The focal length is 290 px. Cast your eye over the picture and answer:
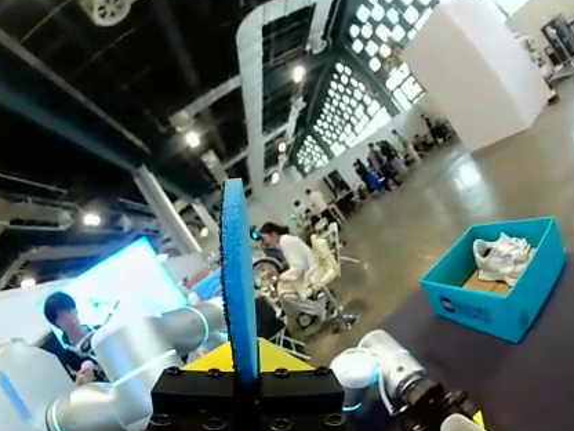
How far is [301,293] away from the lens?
2.873m

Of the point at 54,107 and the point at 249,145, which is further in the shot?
the point at 249,145

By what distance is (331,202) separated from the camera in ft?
23.818

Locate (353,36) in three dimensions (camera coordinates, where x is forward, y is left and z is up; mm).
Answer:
(6670, -1943, 4816)

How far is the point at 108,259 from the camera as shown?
6.139 ft

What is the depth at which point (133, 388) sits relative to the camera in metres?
0.322

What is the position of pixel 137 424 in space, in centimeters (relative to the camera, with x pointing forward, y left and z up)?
(31.1, 21.6, -31.6)

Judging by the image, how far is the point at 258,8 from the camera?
4220mm

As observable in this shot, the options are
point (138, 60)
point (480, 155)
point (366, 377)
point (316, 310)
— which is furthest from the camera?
point (480, 155)

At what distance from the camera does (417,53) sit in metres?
4.922

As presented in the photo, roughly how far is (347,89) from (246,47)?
141.01 inches

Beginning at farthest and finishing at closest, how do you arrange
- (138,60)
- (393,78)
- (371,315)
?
(393,78)
(138,60)
(371,315)

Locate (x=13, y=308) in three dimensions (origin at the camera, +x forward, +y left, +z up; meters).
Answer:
(1.971, 2.937, -0.980)

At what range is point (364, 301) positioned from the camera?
3.131 metres

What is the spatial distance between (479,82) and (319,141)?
181.13 inches

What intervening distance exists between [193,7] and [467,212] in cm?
494.4

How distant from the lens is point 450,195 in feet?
13.783

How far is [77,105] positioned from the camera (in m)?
3.659

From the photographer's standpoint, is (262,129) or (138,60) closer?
(138,60)

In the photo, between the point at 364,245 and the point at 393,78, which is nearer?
the point at 364,245

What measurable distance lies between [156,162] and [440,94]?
259.84 inches

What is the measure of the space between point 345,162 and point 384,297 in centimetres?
520.3

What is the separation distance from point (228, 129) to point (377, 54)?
14.582ft
